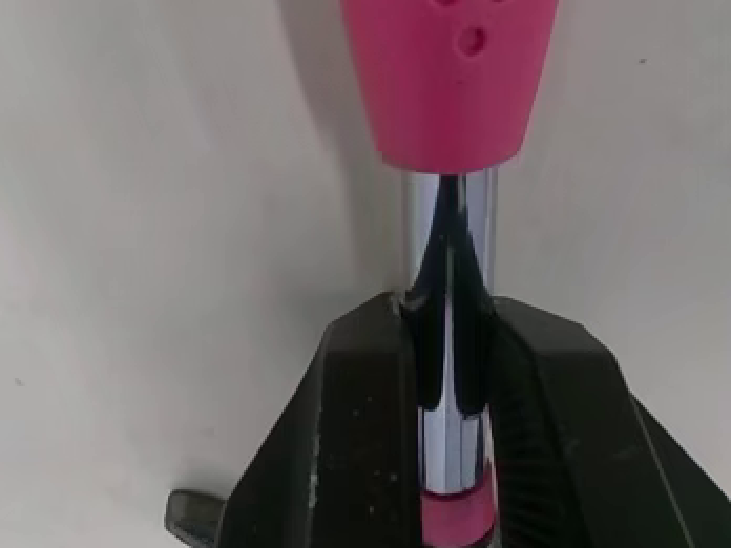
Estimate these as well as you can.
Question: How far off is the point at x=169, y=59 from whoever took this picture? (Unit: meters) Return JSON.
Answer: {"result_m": 0.085}

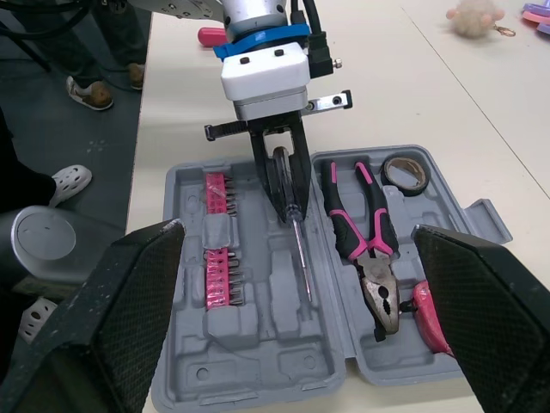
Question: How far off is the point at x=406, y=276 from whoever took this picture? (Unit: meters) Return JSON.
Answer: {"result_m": 0.252}

